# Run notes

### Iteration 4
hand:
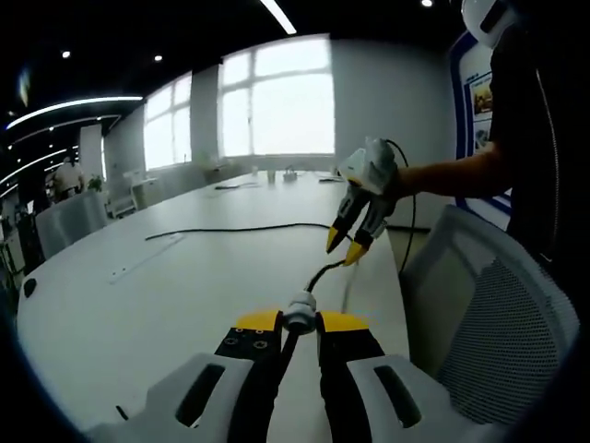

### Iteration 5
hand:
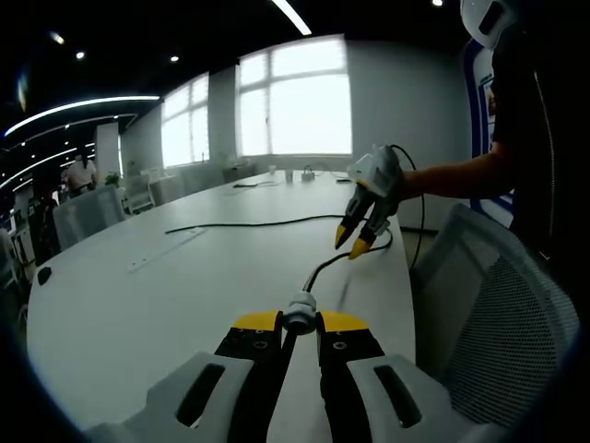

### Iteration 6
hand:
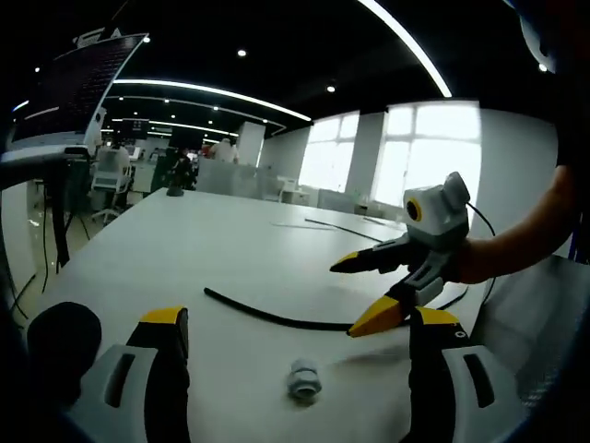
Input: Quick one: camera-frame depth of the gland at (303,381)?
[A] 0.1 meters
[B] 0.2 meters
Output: A
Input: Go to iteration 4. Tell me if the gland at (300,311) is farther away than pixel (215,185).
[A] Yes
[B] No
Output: B
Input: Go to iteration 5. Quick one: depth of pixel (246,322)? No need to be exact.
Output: 0.1 meters
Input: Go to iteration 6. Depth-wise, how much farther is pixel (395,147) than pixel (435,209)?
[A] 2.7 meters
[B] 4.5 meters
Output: A
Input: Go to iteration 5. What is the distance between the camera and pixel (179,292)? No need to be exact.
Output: 0.3 meters
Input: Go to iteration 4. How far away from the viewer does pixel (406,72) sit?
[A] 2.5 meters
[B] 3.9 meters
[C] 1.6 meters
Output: C
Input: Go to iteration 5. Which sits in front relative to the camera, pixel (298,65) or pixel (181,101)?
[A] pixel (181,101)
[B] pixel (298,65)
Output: B
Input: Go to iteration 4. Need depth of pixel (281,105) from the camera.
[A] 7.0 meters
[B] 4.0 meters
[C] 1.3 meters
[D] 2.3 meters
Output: D
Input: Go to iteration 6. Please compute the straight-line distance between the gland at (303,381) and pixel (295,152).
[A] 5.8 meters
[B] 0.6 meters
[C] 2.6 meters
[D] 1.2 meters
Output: A
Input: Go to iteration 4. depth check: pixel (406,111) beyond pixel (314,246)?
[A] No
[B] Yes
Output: B
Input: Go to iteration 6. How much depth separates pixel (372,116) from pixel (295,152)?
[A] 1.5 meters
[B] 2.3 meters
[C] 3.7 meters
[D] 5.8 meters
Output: B
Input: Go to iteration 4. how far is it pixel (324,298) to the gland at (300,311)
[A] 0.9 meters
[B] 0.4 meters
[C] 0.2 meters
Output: C
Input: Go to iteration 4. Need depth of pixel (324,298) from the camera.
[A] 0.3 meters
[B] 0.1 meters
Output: A
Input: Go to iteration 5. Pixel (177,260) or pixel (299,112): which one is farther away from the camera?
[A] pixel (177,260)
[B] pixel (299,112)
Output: B
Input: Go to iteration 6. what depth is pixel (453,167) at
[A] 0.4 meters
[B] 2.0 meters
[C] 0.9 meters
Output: B
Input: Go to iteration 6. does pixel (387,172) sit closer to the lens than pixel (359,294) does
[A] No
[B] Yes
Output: A
